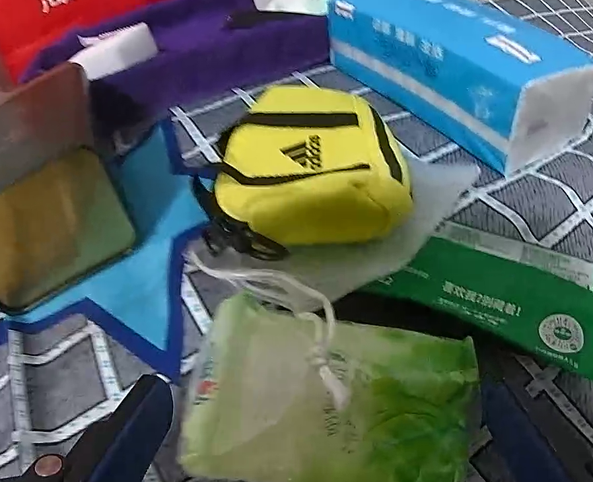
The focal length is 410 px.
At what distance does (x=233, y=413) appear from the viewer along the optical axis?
96mm

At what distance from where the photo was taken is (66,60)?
35.0cm

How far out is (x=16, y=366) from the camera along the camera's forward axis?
0.444 feet

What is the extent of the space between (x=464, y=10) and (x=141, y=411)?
248 millimetres

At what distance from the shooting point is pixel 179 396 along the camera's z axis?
12.6cm

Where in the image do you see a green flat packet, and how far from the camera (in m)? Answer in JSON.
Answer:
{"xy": [508, 311], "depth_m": 0.119}

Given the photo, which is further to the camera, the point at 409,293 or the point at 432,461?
the point at 409,293

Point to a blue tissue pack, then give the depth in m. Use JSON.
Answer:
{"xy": [459, 74], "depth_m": 0.172}

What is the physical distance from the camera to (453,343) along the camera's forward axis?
0.110 meters

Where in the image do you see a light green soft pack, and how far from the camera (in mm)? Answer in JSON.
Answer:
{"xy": [337, 420], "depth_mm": 95}

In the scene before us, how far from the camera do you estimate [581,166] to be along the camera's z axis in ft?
0.584

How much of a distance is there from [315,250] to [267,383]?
2.24 inches

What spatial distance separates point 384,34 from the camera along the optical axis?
0.679ft

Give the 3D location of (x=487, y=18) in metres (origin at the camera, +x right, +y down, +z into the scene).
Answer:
(0.104, -0.128, 0.185)

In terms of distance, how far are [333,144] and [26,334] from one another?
0.166 m

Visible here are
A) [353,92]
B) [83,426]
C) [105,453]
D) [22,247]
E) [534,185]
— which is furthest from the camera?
[353,92]

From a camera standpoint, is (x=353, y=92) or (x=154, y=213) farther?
(x=353, y=92)

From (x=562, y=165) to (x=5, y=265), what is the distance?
0.903ft

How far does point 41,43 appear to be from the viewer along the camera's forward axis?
0.342 metres

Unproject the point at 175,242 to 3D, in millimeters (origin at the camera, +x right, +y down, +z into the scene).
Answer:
(-54, 0, 175)
